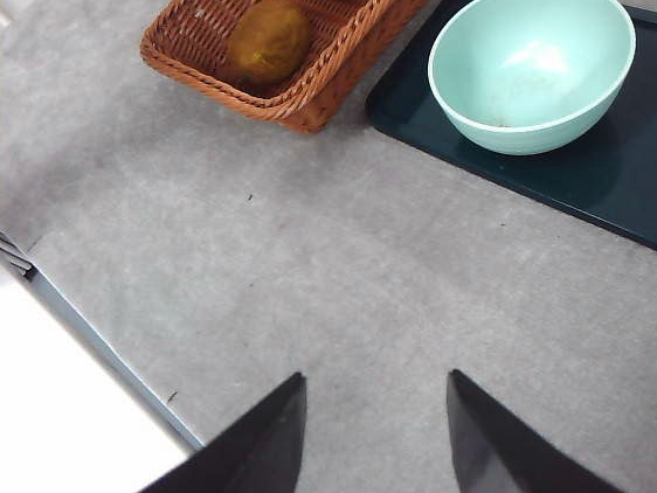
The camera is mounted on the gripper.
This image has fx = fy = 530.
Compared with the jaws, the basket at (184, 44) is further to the left in the image.
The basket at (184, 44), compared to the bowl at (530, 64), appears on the left side in the image.
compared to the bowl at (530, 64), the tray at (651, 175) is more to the right in this shot.
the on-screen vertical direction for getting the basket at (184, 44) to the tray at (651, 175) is down
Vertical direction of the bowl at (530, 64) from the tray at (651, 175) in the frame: up
